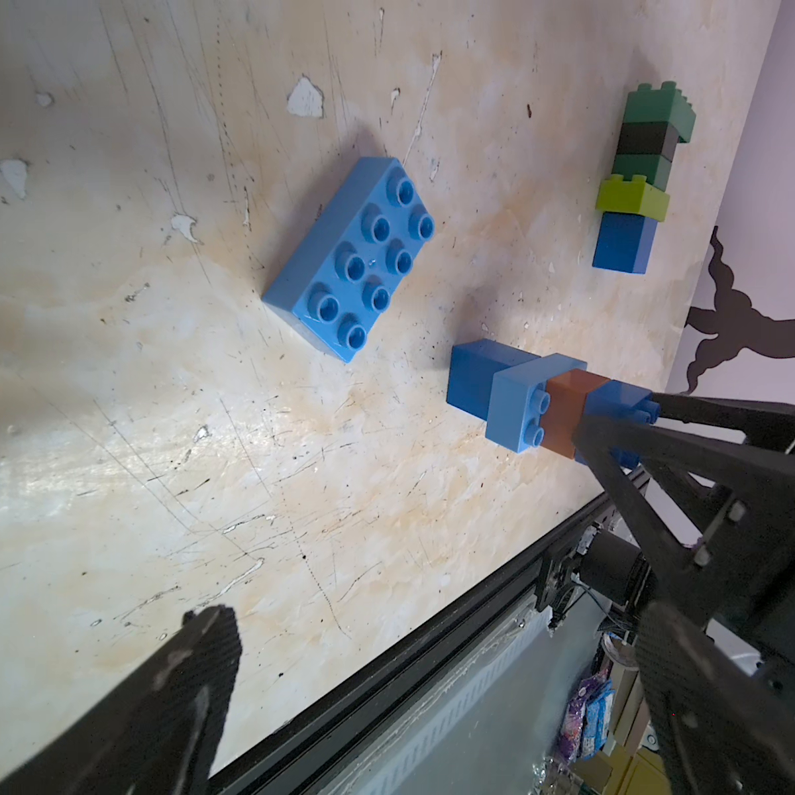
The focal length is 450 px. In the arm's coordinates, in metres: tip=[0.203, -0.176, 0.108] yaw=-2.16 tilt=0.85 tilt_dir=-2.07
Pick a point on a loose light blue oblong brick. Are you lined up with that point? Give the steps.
Loose light blue oblong brick: at (352, 258)
Where the gripper would land, going straight down: (220, 458)
Offset right in the picture ≈ 0.046 m
Offset up in the picture ≈ 0.061 m
Picture right, in the arm's axes = (cos(yaw), sin(yaw)) = (cos(-2.16), sin(-2.16)) = (-0.556, -0.831)
Picture up, in the arm's axes = (-sin(yaw), cos(yaw)) = (0.831, -0.556)
Move = offset right × picture right + offset up × picture up = 0.046 × (-0.556, -0.831) + 0.061 × (0.831, -0.556) = (0.025, -0.072) m
Target = tip + move = (0.203, -0.176) + (0.025, -0.072) = (0.228, -0.248) m
Length of the move = √(0.025² + (-0.072)²) = 0.076 m
Lined up (within 0.02 m)? 0.076 ≥ 0.02, so no
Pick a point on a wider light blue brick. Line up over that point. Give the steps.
Wider light blue brick: at (521, 405)
Where the gripper would land, going straight down: (220, 458)
Offset right in the picture ≈ 0.110 m
Offset up in the picture ≈ -0.003 m
Picture right, in the arm's axes = (cos(yaw), sin(yaw)) = (cos(-2.16), sin(-2.16)) = (-0.556, -0.831)
Picture up, in the arm's axes = (-sin(yaw), cos(yaw)) = (0.831, -0.556)
Move = offset right × picture right + offset up × picture up = 0.110 × (-0.556, -0.831) + (-0.003) × (0.831, -0.556) = (-0.064, -0.090) m
Target = tip + move = (0.203, -0.176) + (-0.064, -0.090) = (0.139, -0.266) m
Length of the move = √((-0.064)² + (-0.090)²) = 0.110 m
Lined up before the move (within 0.02 m)? 0.110 ≥ 0.02, so no
